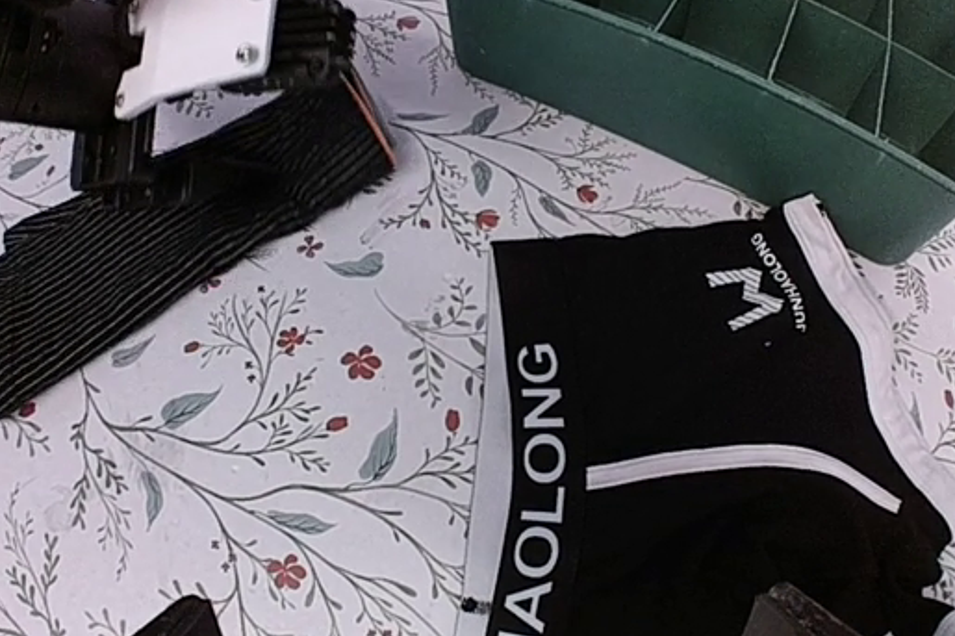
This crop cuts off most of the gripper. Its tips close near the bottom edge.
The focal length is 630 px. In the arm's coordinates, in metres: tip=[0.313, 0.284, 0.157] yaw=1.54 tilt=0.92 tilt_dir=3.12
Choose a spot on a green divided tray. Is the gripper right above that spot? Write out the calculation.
Green divided tray: pixel (731, 26)
Going straight down, the gripper lands at: (490, 623)
Gap right in the picture ~ 0.154 m
Gap up in the picture ~ 0.304 m
Picture right, in the arm's axes = (cos(yaw), sin(yaw)) = (cos(1.54), sin(1.54)) = (0.031, 1.000)
Picture up, in the arm's axes = (-sin(yaw), cos(yaw)) = (-1.000, 0.031)
Move = gap right * picture right + gap up * picture up = 0.154 * (0.031, 1.000) + 0.304 * (-1.000, 0.031) = (-0.299, 0.163) m
New position = tip + move = (0.313, 0.284) + (-0.299, 0.163) = (0.014, 0.447) m
Length of the move = sqrt((-0.299)**2 + 0.163**2) = 0.341 m
Lined up (within 0.02 m)? 0.341 >= 0.02, so no
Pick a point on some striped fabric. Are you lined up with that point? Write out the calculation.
Striped fabric: pixel (89, 269)
Going straight down, the gripper lands at: (490, 623)
Gap right in the picture ~ -0.206 m
Gap up in the picture ~ 0.160 m
Picture right, in the arm's axes = (cos(yaw), sin(yaw)) = (cos(1.54), sin(1.54)) = (0.031, 1.000)
Picture up, in the arm's axes = (-sin(yaw), cos(yaw)) = (-1.000, 0.031)
Move = gap right * picture right + gap up * picture up = -0.206 * (0.031, 1.000) + 0.160 * (-1.000, 0.031) = (-0.166, -0.201) m
New position = tip + move = (0.313, 0.284) + (-0.166, -0.201) = (0.147, 0.083) m
Length of the move = sqrt((-0.166)**2 + (-0.201)**2) = 0.261 m
Lined up (within 0.02 m)? 0.261 >= 0.02, so no
